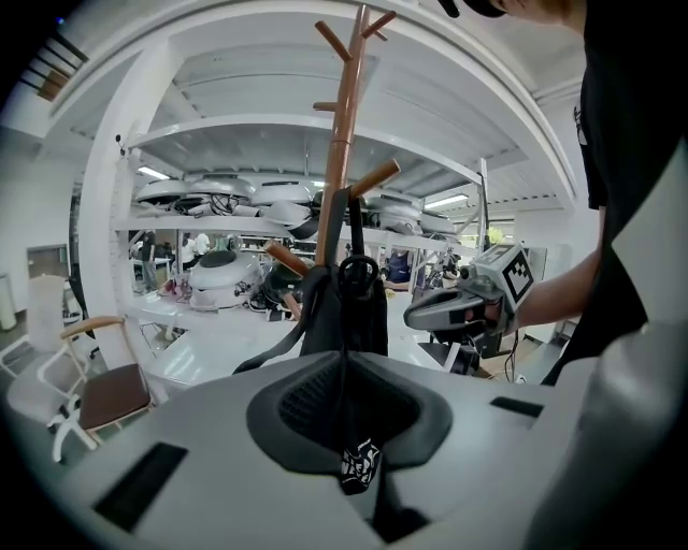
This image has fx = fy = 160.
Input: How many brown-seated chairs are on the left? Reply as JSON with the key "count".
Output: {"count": 1}
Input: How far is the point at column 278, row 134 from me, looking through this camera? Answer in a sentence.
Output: The distance between the camera and the point at column 278, row 134 comes out to 56.0 cm.
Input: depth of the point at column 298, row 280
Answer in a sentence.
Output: The camera sees the point at column 298, row 280 at a depth of 76.9 cm.
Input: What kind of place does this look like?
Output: It looks like an indoor workshop or lab with white metal shelving.
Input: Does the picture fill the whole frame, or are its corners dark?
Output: The corners are dark, as in a round fisheye view.
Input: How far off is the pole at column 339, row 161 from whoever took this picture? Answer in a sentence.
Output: The estimated depth of the pole at column 339, row 161 from the camera is 19.5 cm.
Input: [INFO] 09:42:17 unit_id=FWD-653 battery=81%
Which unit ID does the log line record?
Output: The log line records the unit ID FWD-653.
